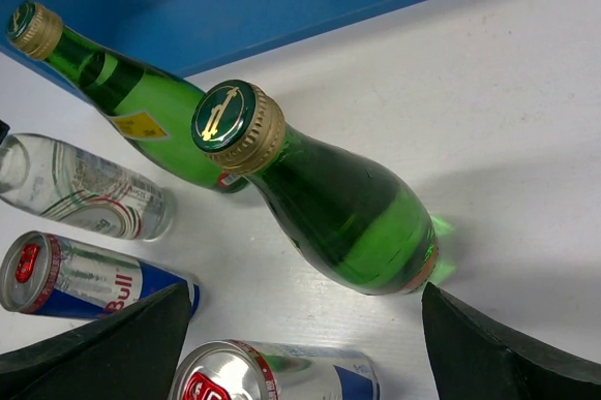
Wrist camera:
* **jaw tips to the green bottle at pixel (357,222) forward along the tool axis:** 3.6 cm
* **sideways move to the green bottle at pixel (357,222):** 2.1 cm right
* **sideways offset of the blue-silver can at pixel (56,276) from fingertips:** 15.5 cm left
